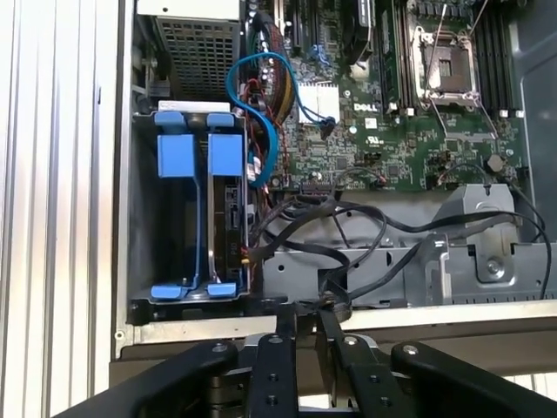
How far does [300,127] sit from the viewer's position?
0.36 m

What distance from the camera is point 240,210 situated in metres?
0.22

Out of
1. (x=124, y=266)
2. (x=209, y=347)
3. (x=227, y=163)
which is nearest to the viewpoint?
(x=209, y=347)

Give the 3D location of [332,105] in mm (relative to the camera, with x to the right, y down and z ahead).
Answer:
(57, -114, 366)

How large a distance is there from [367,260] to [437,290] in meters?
0.06

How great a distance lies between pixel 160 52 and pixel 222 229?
13.4cm

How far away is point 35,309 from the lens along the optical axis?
321 mm

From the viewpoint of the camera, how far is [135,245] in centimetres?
21.4

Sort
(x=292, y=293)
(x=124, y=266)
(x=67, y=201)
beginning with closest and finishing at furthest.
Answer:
(x=124, y=266)
(x=292, y=293)
(x=67, y=201)

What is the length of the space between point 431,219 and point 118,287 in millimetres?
329

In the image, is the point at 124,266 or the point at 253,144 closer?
the point at 124,266

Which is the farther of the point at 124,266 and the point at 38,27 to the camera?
the point at 38,27

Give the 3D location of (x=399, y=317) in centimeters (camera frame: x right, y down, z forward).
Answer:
(7.2, 6.2, 20.4)

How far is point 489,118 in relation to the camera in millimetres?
385

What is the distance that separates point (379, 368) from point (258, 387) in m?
0.03

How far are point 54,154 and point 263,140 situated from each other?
21.9cm

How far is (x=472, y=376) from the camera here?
0.09 metres

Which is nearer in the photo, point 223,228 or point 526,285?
point 223,228

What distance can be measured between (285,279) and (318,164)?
0.478ft

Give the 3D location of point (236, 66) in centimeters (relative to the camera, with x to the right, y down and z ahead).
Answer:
(-3.1, -11.1, 25.9)

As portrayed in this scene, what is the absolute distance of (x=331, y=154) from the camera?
365 mm

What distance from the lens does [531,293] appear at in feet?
0.95

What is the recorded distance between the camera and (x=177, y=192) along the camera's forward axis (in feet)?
1.12
